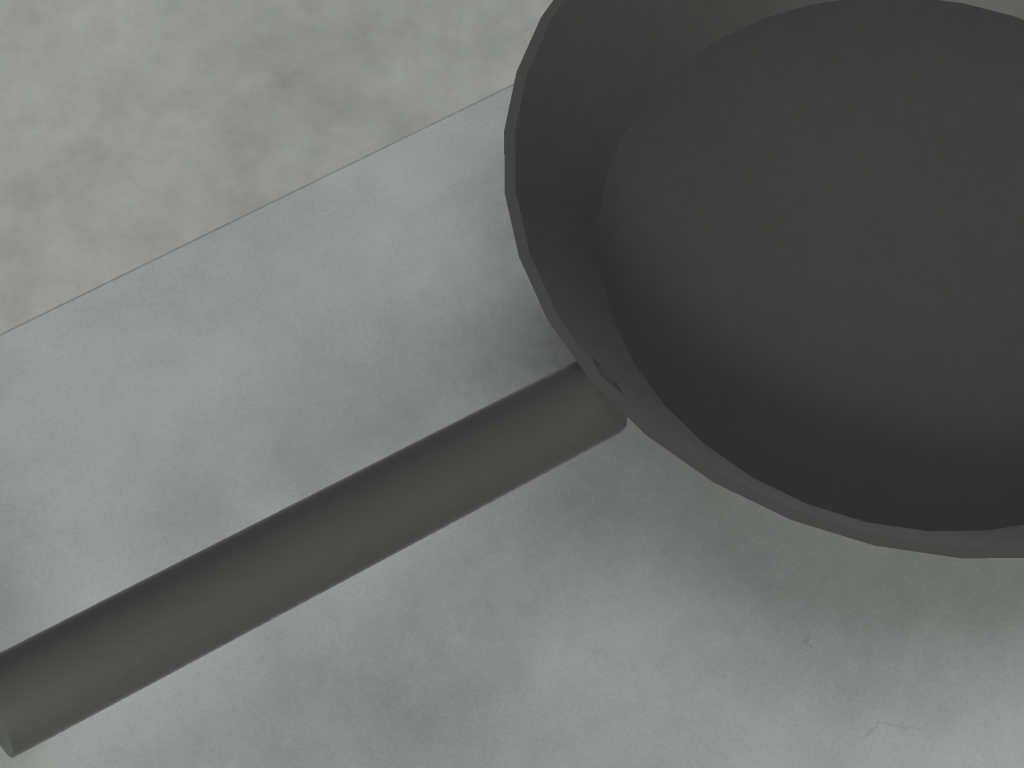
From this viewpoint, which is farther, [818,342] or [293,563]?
[818,342]

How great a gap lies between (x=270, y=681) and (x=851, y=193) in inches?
8.70

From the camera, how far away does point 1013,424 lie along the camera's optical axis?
0.525m

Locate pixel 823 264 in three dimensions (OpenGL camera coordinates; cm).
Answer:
(9.0, 3.4, -55.2)

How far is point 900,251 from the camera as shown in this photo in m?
0.554

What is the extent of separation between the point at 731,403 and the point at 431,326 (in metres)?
0.088

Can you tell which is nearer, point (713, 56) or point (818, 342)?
point (818, 342)

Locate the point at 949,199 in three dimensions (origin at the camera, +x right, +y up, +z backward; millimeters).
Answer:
(128, 54, -563)

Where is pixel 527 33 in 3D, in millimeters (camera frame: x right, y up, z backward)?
(13, 295, -1615)

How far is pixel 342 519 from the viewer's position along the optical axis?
45.1cm

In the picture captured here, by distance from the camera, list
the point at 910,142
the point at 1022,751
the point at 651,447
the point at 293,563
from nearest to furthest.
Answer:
the point at 293,563
the point at 1022,751
the point at 651,447
the point at 910,142

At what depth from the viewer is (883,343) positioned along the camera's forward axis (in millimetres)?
538

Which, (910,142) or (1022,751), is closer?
(1022,751)

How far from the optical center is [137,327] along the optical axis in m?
0.548

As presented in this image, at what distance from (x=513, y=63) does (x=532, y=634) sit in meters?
1.148

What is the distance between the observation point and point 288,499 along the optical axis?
1.706ft

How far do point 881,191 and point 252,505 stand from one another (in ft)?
0.673

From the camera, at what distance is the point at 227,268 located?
1.830ft

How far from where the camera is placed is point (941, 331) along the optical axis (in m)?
0.540

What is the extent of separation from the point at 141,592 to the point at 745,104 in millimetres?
251

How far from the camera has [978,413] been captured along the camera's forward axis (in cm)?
52.7

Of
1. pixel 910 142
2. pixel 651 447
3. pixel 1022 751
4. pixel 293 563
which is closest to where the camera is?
pixel 293 563

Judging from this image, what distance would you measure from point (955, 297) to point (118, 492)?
241 mm
